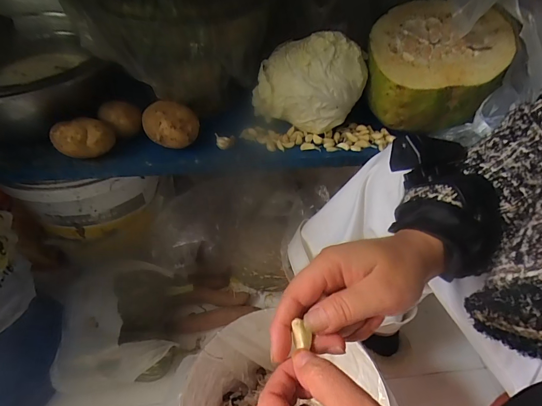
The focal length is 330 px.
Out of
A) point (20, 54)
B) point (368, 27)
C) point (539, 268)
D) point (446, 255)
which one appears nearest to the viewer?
point (539, 268)

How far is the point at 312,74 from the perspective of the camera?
18.91 inches

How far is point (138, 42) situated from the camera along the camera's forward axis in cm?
42.9

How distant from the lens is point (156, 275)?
623mm

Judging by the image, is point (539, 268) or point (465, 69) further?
point (465, 69)

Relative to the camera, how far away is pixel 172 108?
486 millimetres

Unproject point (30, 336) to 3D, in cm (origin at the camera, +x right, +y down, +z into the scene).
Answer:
(-42.9, 23.8, 58.7)

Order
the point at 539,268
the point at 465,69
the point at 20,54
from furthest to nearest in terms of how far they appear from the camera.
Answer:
the point at 20,54 > the point at 465,69 > the point at 539,268

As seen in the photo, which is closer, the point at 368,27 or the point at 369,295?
the point at 369,295

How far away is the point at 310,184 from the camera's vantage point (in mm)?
698

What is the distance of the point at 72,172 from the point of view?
1.607ft

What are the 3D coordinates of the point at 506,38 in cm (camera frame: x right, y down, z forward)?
(34.3, -23.9, 47.9)

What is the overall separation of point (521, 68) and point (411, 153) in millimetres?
370

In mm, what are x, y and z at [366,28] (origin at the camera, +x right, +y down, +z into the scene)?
(195, -355, 671)

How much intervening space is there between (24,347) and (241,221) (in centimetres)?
44.4

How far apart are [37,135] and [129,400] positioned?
474 millimetres

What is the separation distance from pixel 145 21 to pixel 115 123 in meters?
0.16

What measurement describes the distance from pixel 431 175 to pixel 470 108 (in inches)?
11.50

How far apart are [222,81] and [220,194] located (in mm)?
244

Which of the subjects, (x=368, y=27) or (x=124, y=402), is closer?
(x=124, y=402)

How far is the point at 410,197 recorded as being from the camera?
11.45 inches

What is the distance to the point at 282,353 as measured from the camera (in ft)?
0.69

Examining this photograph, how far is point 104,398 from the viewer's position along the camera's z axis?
1.942 ft
